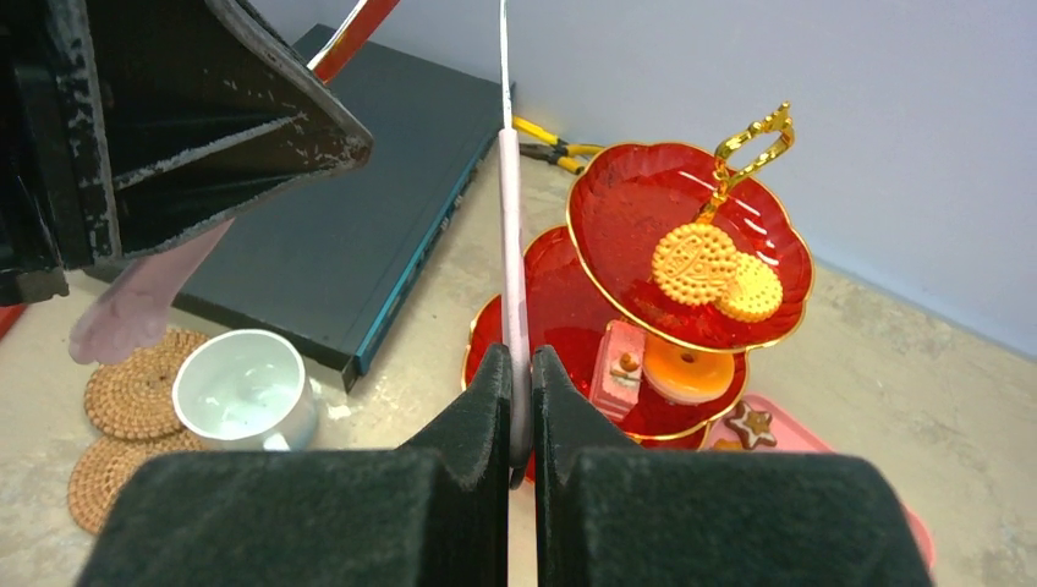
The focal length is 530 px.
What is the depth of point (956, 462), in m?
0.554
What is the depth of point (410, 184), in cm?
58.2
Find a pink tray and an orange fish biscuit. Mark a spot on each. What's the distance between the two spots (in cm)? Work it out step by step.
Pink tray: at (797, 434), depth ~ 53.6 cm
Orange fish biscuit: at (692, 259), depth ~ 30.6 cm
Difference across the image ~ 23.9 cm
Depth difference = 53.6 - 30.6 = 23.0 cm
Distance = sqrt(difference across the image**2 + depth difference**2) = sqrt(23.9**2 + 23.0**2) = 33.2 cm
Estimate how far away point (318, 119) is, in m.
0.144
